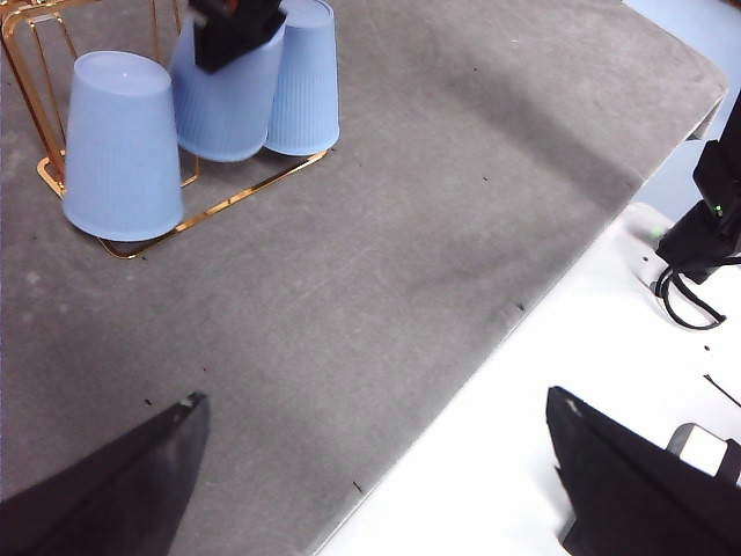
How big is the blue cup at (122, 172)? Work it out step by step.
Physical size ~ 12.7 cm
Endpoints: (122, 52), (122, 240)
Size in pixels = 240 - 52 = 188 px
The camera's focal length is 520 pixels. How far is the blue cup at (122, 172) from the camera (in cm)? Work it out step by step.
Distance from the camera = focal length * physical size / size in pixels = 520 * 12.7 / 188 = 35.1 cm
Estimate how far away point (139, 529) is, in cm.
9.4
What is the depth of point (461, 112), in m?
0.63
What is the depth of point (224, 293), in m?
0.43
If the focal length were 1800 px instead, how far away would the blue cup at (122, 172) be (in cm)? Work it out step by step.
Distance from the camera = focal length * physical size / size in pixels = 1800 * 12.7 / 188 = 121.6 cm
